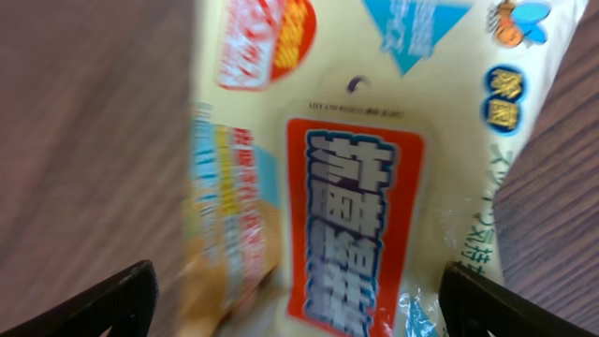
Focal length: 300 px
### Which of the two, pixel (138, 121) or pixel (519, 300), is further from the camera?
pixel (138, 121)

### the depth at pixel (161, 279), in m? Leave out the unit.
0.155

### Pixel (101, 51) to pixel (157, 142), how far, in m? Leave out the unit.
0.048

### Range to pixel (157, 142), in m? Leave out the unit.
0.142

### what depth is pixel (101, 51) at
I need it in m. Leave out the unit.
0.137

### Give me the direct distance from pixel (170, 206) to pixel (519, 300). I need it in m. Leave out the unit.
0.138

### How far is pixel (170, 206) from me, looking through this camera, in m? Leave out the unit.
0.148

